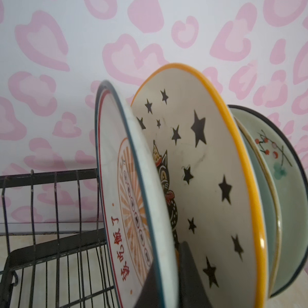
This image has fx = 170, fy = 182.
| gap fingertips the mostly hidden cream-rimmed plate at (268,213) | 2.7 in. |
